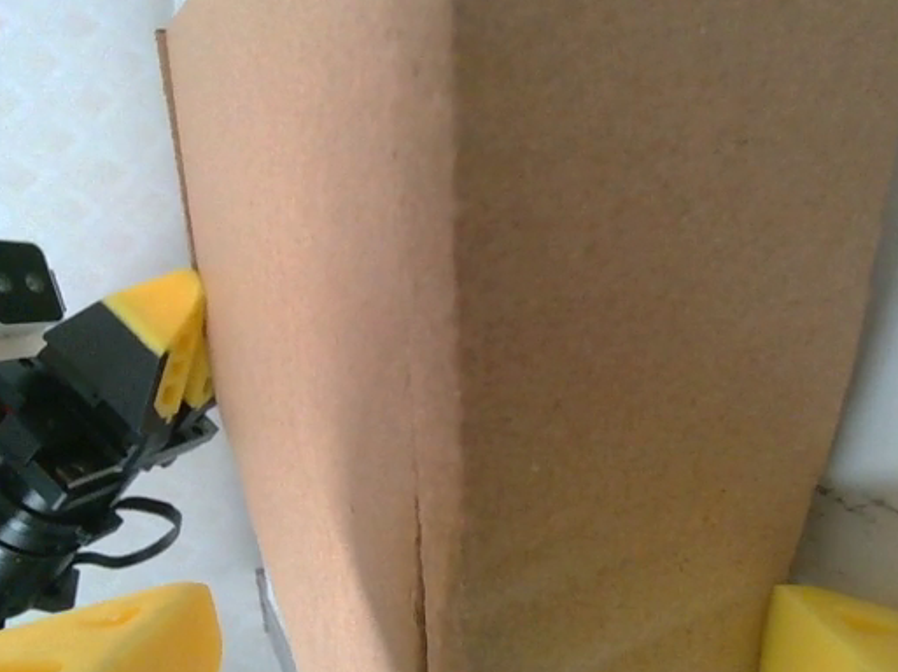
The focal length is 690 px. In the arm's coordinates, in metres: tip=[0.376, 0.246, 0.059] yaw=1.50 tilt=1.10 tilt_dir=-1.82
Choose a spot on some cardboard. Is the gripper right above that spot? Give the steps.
Cardboard: at (538, 191)
Spot straight below the gripper: (485, 619)
Gap right in the image ≈ 0.024 m
Gap up in the image ≈ 0.058 m
Image right, in the arm's axes = (cos(yaw), sin(yaw)) = (cos(1.50), sin(1.50)) = (0.071, 0.997)
Image up, in the arm's axes = (-sin(yaw), cos(yaw)) = (-0.997, 0.071)
Move = gap right * image right + gap up * image up = 0.024 * (0.071, 0.997) + 0.058 * (-0.997, 0.071) = (-0.056, 0.028) m
New position = tip + move = (0.376, 0.246) + (-0.056, 0.028) = (0.320, 0.274) m
Length of the move = sqrt((-0.056)^2 + 0.028^2) = 0.063 m
Lined up (within 0.02 m)? 0.063 >= 0.02, so no
